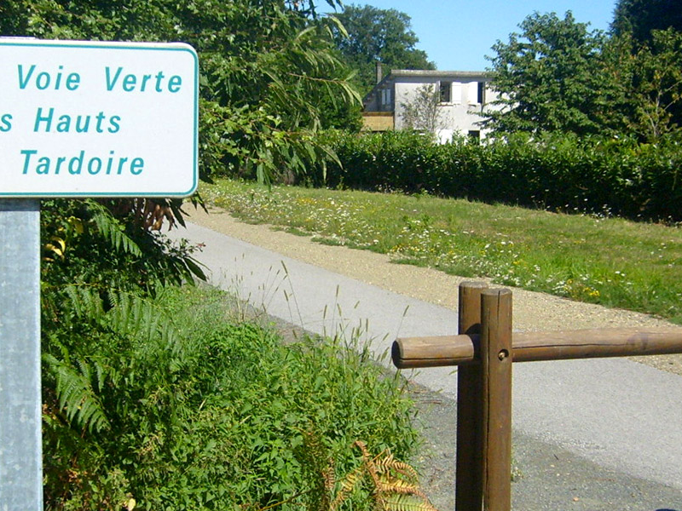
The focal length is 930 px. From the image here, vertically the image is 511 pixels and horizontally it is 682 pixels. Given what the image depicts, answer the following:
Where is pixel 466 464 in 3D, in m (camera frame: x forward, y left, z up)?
(3.33, -0.45, -0.74)

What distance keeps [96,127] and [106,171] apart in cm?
10

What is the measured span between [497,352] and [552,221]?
14.8 metres

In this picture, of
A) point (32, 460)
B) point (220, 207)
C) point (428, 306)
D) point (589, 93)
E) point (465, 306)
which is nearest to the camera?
point (32, 460)

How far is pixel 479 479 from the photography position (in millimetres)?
3286

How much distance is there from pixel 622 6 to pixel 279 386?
5058 centimetres

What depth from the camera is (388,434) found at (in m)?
4.26

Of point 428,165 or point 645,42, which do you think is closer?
point 428,165

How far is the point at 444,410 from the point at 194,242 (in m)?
7.74

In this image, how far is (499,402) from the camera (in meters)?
3.22

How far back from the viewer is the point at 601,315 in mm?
9398

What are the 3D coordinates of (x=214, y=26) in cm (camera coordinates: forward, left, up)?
(487, 67, 121)

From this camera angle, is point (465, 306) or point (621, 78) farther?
point (621, 78)

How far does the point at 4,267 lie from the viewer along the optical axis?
1.99 metres

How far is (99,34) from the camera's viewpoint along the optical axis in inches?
163

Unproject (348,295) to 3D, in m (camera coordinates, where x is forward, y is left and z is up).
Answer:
(10.02, -0.08, -0.43)

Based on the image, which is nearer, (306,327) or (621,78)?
(306,327)

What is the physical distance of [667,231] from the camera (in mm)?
16555

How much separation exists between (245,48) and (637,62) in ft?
85.3

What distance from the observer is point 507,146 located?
74.6ft

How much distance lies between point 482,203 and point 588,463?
17.3 m

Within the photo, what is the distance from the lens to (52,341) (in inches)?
145

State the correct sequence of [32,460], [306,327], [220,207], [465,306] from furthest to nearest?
[220,207]
[306,327]
[465,306]
[32,460]
